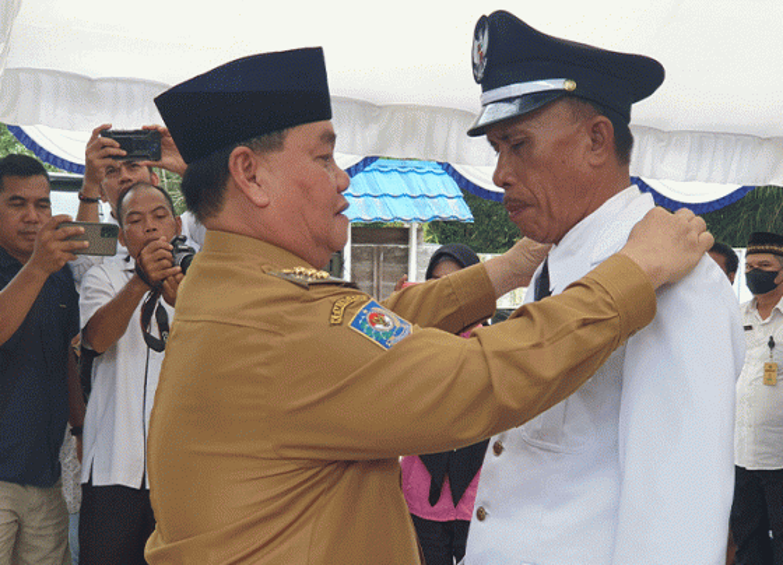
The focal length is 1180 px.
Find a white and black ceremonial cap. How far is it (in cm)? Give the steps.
Pixel: (551, 72)
Endpoints: (473, 63), (660, 84)
Apparent size = √((660 − 473)² + (84 − 63)²) = 188 px
Real size ≈ 28.1 cm
Depth = focal length × real size ÷ apparent size = 1180 × 28.1 ÷ 188 = 176.4 cm
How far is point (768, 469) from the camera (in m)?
3.644
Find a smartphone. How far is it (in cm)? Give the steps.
Pixel: (136, 144)
Endpoints: (101, 134), (160, 150)
Apparent size = √((160 − 101)² + (150 − 134)²) = 61 px
Real size ≈ 13.9 cm
Depth = focal length × real size ÷ apparent size = 1180 × 13.9 ÷ 61 = 268.9 cm
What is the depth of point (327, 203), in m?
1.717
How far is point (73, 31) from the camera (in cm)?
283.3
